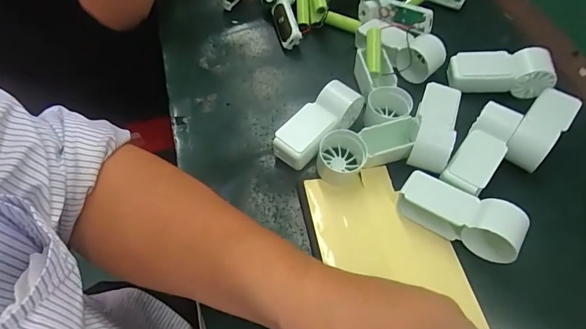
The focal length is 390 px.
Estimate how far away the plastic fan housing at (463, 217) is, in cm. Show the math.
Opposite edges: (398, 192), (523, 241)
Physical span ≈ 10.6 cm
Span in the image = √((523 - 398)² + (241 - 192)²) = 134 px
Distance from the camera = focal length · physical span / span in the image = 390 · 10.6 / 134 = 30.9 cm
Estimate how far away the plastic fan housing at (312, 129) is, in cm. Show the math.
Opposite edges: (279, 159), (354, 90)
Physical span ≈ 9.2 cm
Span in the image = √((354 - 279)² + (159 - 90)²) = 102 px
Distance from the camera = focal length · physical span / span in the image = 390 · 9.2 / 102 = 35.2 cm
